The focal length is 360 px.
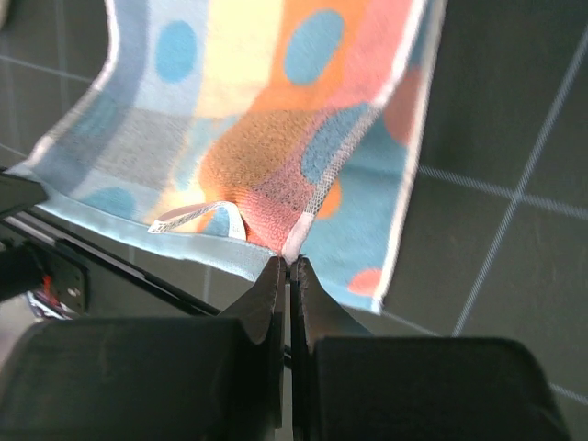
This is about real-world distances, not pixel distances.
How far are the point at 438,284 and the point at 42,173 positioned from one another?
0.28 meters

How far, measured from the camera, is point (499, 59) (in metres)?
0.19

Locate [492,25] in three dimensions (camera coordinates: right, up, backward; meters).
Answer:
(0.105, 0.103, -0.188)

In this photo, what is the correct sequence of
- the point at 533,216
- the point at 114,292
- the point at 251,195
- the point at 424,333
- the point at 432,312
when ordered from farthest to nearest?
the point at 114,292 > the point at 432,312 > the point at 533,216 > the point at 251,195 > the point at 424,333

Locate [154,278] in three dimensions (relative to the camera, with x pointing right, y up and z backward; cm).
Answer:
(-14.9, -6.2, -37.9)

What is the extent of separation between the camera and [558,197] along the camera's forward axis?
195mm

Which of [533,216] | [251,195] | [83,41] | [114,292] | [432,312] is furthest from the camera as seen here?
[114,292]

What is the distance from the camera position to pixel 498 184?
0.21 metres

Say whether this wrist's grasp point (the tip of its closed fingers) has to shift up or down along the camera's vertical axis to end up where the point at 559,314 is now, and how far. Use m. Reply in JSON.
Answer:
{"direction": "down", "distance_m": 0.038}

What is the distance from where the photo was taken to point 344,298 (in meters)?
0.27

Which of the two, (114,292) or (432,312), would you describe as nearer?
(432,312)

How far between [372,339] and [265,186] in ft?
0.43

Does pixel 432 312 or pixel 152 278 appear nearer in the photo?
pixel 432 312

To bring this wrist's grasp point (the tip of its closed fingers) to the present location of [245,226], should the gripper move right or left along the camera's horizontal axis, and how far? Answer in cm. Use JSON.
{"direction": "left", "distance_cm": 1.9}

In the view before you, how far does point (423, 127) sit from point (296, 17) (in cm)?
10.5

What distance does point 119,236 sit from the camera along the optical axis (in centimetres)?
23.4

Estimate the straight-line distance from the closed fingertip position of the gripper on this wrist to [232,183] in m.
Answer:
0.05

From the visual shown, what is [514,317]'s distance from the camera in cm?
22.2

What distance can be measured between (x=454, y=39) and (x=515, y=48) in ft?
0.10

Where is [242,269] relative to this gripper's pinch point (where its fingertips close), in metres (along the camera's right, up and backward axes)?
(-0.020, -0.004, -0.008)

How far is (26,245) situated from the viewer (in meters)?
0.46

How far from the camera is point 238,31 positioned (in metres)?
0.25

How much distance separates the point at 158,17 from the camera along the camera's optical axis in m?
0.27

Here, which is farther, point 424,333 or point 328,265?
point 328,265

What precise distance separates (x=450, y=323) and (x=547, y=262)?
71 millimetres

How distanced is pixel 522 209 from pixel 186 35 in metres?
0.26

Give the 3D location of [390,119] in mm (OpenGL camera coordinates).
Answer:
(58, 62, -222)
